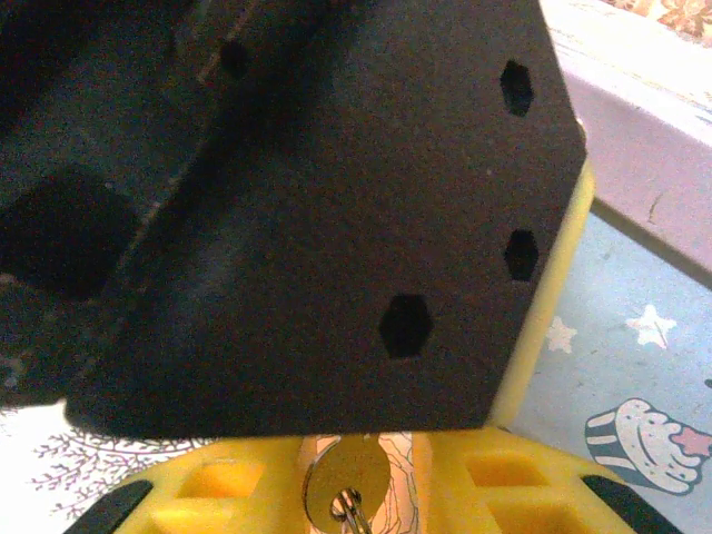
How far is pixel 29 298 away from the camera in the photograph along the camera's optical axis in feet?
0.090

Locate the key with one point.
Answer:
[347,491]

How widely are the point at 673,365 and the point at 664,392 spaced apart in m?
0.013

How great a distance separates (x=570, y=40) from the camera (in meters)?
0.399

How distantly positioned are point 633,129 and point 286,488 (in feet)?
0.439

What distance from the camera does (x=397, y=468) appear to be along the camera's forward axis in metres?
0.125

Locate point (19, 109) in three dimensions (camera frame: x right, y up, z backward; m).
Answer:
(-0.022, 0.010, -0.027)

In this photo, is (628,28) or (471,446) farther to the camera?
(628,28)

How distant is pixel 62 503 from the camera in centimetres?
10.8

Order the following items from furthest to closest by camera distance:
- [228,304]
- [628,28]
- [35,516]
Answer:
[628,28], [35,516], [228,304]

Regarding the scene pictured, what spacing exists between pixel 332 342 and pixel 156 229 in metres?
0.015

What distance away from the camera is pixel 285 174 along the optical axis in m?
0.030

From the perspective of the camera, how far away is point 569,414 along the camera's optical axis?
0.473 feet

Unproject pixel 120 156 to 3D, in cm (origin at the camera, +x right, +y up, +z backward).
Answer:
(-1.7, 0.8, -3.1)

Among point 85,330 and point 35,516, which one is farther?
point 35,516

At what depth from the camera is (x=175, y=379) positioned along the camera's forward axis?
2.8 cm

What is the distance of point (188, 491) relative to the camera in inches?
2.52

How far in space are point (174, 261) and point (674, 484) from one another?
167mm
